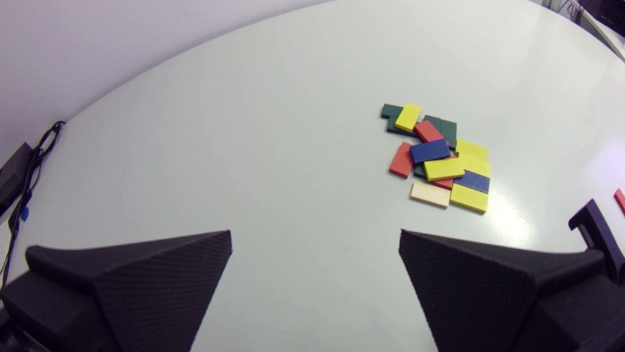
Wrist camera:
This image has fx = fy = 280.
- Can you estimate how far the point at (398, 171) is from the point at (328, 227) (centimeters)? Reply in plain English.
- Somewhere around 9.2 centimetres.
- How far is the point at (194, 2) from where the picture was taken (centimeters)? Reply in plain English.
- I'd estimate 45.9 centimetres.
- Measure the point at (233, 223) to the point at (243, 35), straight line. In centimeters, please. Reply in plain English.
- Around 41.7 centimetres.
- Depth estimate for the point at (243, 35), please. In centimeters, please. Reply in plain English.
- The camera is 50.6 centimetres from the point at (243, 35).
